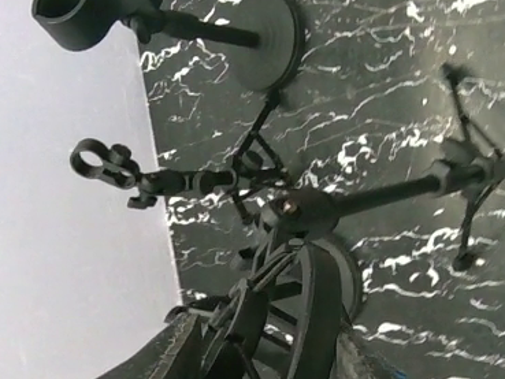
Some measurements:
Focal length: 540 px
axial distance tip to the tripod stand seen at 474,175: 0.206m
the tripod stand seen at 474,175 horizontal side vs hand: right
